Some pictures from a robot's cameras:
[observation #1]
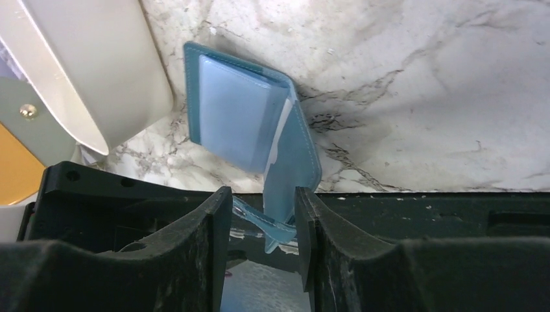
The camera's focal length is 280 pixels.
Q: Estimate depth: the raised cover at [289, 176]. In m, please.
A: roughly 0.18 meters
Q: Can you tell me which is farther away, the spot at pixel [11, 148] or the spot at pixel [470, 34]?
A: the spot at pixel [11, 148]
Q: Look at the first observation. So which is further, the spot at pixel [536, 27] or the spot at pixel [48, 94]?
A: the spot at pixel [48, 94]
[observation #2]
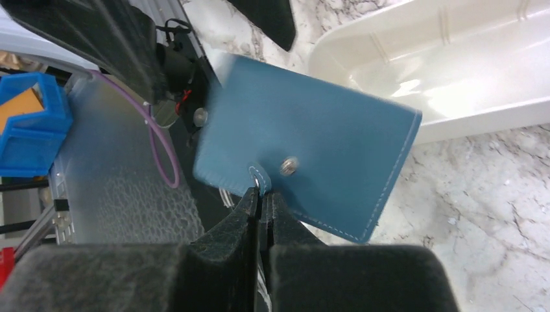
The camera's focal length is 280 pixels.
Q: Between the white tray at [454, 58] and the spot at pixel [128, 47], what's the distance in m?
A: roughly 0.28 meters
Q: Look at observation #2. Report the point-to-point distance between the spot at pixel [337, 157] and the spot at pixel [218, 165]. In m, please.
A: roughly 0.07 meters
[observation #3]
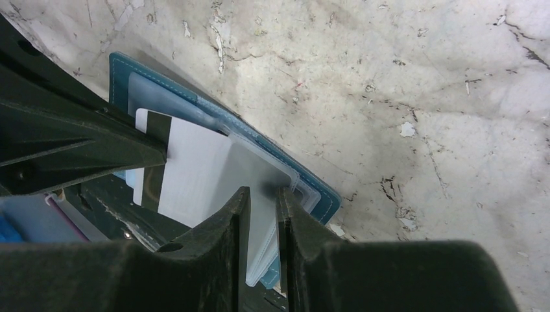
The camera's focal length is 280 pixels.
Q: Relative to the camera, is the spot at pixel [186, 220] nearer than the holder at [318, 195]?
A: no
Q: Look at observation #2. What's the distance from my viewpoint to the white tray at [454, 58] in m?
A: roughly 0.26 meters
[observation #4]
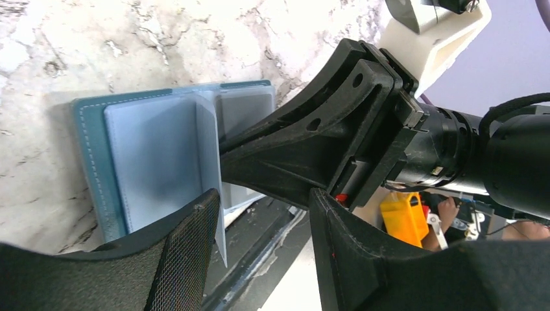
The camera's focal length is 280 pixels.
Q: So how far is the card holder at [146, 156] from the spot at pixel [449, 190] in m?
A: roughly 0.20 meters
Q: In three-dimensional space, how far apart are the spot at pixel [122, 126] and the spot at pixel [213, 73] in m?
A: roughly 0.08 meters
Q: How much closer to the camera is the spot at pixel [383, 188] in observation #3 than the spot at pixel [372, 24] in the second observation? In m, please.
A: 0.10 meters
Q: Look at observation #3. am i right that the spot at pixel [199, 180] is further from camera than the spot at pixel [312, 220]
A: yes
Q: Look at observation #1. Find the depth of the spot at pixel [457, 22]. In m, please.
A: roughly 0.12 meters
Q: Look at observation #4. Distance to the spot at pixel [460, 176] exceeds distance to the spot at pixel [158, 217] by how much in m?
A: roughly 0.03 meters
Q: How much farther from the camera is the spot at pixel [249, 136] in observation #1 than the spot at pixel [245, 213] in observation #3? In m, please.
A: 0.08 meters
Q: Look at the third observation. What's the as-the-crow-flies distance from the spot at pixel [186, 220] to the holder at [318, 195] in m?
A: roughly 0.10 meters
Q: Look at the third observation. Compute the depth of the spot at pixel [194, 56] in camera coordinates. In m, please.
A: roughly 0.16 meters
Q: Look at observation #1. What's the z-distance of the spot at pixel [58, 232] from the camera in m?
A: roughly 0.17 meters
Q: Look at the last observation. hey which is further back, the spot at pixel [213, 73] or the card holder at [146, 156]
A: the spot at pixel [213, 73]
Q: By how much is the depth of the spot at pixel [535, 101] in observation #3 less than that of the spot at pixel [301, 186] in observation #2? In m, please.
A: 0.06 meters
